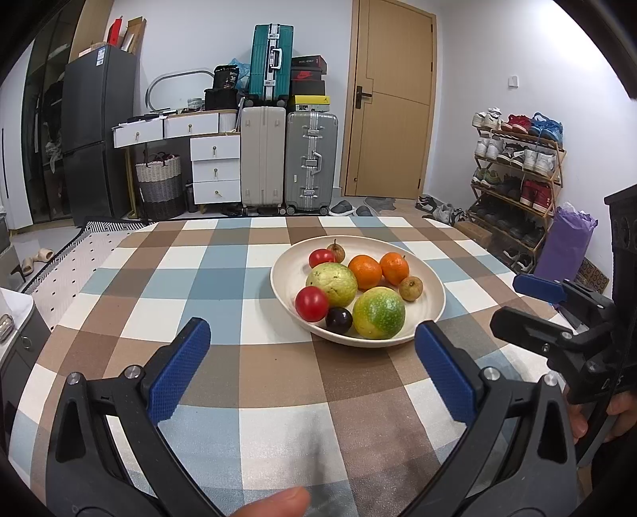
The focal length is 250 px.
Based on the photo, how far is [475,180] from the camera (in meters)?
1.365

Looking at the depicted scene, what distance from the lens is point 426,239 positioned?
436mm

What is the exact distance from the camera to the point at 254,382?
0.169 meters

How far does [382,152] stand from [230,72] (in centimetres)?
153.3

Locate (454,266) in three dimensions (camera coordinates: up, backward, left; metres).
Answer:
(-0.028, -0.348, -0.230)

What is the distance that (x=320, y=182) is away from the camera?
1.658 meters

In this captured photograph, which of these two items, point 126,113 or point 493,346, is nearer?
point 493,346

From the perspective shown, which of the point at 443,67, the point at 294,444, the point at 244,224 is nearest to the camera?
the point at 294,444

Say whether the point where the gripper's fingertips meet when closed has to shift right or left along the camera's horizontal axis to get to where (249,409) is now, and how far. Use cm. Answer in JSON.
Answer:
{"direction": "left", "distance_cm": 4.6}

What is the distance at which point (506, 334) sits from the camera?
0.099m

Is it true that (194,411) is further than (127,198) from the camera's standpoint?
No

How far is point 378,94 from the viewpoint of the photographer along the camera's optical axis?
1.857 m

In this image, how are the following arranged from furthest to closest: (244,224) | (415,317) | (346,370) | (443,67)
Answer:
(443,67) → (244,224) → (415,317) → (346,370)

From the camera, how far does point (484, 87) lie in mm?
1298

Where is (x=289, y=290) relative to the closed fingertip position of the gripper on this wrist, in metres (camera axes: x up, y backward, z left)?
(-0.011, -0.139, 0.024)

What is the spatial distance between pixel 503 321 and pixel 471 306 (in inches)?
7.43

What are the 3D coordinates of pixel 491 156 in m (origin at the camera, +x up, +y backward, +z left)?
(0.593, -1.170, -1.153)

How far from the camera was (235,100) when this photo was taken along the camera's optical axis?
1.400 m

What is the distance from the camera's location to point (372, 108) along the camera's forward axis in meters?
1.921

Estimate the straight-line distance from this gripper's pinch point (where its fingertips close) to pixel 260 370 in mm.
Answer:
92

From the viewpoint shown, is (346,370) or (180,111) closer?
(346,370)

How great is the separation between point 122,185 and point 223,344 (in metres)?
1.990

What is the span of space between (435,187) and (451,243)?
7.288ft

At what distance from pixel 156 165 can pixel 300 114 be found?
3.357ft

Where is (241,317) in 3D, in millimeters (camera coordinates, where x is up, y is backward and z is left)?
(-69, -234, 70)

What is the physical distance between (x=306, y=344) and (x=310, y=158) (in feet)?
4.992

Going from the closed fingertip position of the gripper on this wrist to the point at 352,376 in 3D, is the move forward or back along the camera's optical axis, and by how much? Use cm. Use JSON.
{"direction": "forward", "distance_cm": 5.0}
